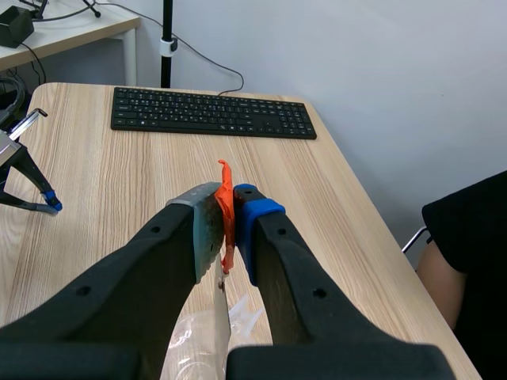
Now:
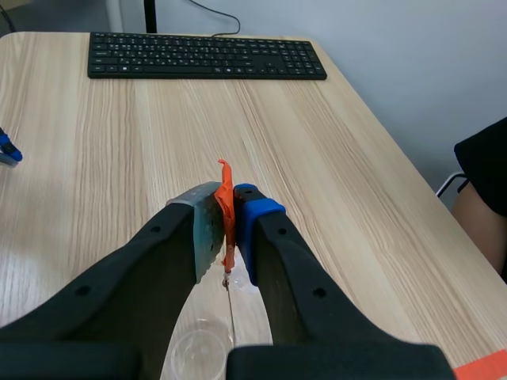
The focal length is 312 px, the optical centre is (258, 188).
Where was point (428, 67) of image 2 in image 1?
[404, 133]
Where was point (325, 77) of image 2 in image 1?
[315, 138]
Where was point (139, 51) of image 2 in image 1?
[156, 107]
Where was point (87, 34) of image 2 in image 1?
[111, 88]
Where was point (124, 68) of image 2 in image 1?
[142, 122]
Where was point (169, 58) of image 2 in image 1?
[181, 115]
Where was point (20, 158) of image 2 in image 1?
[61, 207]
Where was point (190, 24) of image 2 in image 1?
[199, 75]
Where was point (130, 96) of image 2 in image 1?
[146, 148]
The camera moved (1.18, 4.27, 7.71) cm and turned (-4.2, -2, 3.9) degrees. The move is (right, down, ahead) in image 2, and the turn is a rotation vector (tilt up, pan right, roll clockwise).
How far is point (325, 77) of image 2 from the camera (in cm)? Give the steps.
Match in image 1: (315, 138)
Lens distortion: small
With the camera's turn undone = (315, 138) rotated by (4.2, 2, -3.9) degrees = (323, 110)
Disparity in y = 110 - 77 = 33 px
Pixels from centre = 110 - 188 = -78 px
Depth = (focal length × move down - pixels from centre × move ahead) / disparity = (312 × 4.27 - (-78) × 7.71) / 33 = (1332.24 - (-601.38)) / 33 = 1933.62 / 33 = 58.6 cm
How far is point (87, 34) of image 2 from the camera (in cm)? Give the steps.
Match in image 1: (111, 88)
Lens distortion: small
With the camera's turn undone = (111, 88) rotated by (4.2, 2, -3.9) degrees = (113, 74)
Disparity in y = 74 - 34 = 40 px
Pixels from centre = 74 - 188 = -114 px
Depth = (focal length × move down - pixels from centre × move ahead) / disparity = (312 × 4.27 - (-114) × 7.71) / 40 = (1332.24 - (-878.94)) / 40 = 2211.18 / 40 = 55.3 cm
